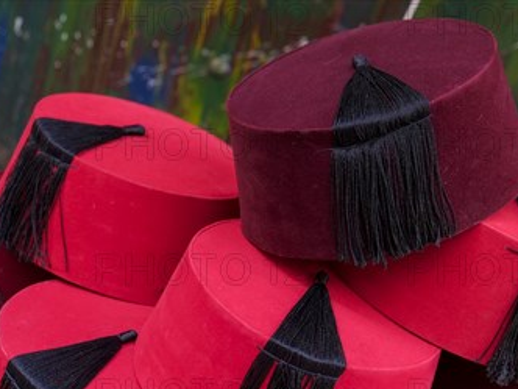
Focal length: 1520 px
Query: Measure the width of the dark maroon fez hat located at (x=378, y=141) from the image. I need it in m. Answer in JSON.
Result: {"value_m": 0.173}
